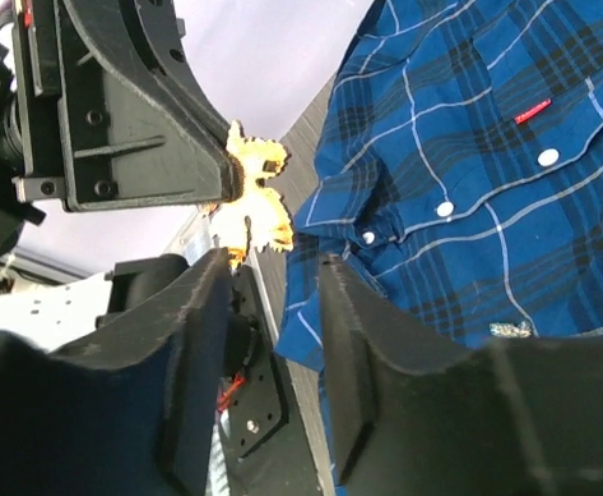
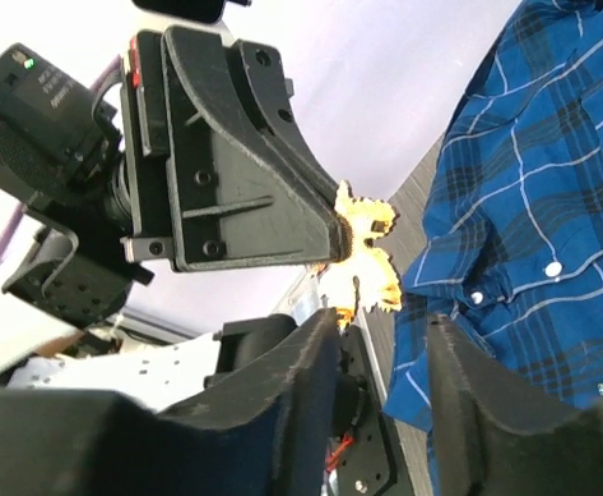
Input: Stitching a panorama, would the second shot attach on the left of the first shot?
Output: Yes.
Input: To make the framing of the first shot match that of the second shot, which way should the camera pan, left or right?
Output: Left.
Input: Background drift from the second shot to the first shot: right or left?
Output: Left.
